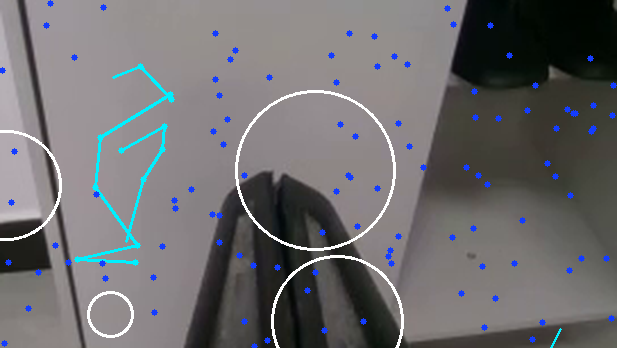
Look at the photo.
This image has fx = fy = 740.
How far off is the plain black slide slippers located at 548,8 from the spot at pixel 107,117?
425 mm.

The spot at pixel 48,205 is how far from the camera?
485 mm.

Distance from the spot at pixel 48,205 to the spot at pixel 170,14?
156 mm.

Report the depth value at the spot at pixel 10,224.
880 mm.

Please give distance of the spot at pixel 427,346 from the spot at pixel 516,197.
201 mm.

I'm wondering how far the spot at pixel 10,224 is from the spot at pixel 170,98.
509 mm.

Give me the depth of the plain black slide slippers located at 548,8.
699 mm.

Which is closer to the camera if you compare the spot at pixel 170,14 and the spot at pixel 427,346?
The spot at pixel 170,14.

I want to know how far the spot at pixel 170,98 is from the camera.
471 mm.

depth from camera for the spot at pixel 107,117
465 mm.

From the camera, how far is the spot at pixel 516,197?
889 mm.

